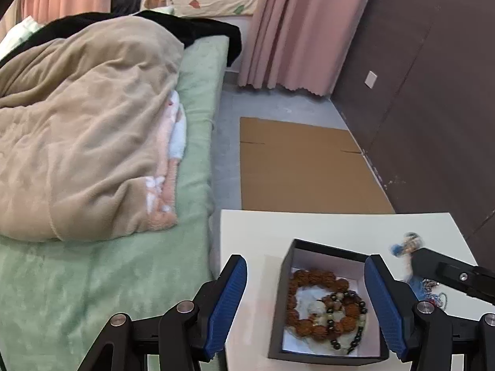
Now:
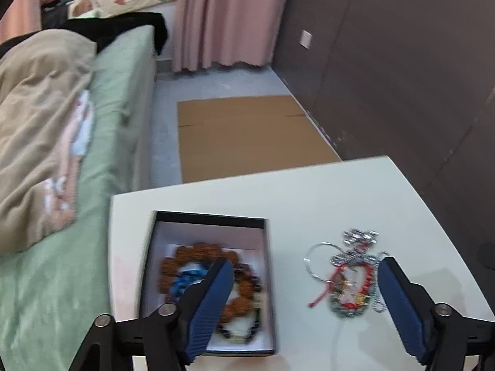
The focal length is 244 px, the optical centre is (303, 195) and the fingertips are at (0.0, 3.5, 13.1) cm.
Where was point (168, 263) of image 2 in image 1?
[292, 284]
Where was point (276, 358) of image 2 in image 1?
[369, 368]
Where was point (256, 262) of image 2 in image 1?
[360, 290]
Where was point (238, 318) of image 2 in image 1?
[345, 333]
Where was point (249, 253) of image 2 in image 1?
[353, 282]
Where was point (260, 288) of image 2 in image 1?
[366, 310]
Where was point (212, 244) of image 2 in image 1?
[326, 271]
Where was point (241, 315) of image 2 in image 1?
[348, 331]
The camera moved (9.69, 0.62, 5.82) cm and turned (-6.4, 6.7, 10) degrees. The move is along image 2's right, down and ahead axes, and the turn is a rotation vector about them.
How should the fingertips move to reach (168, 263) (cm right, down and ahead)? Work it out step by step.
Same point in image 1: (292, 284)
Lens distortion: too large to triangulate
Depth ≈ 19.7 cm
Right of the camera ≈ -12.7 cm
Down from the camera ≈ 6.4 cm
Offset = (right, down, depth) - fingertips = (-12.7, 6.4, 19.7) - (0.0, 3.5, 13.1) = (-12.7, 2.9, 6.6) cm
Between the fingers? no
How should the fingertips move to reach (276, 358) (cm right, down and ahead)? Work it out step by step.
Same point in image 1: (369, 368)
Lens distortion: too large to triangulate
Depth ≈ 18.5 cm
Right of the camera ≈ -2.5 cm
Down from the camera ≈ 14.8 cm
Offset = (right, down, depth) - fingertips = (-2.5, 14.8, 18.5) - (0.0, 3.5, 13.1) = (-2.5, 11.3, 5.4) cm
Between the fingers? no
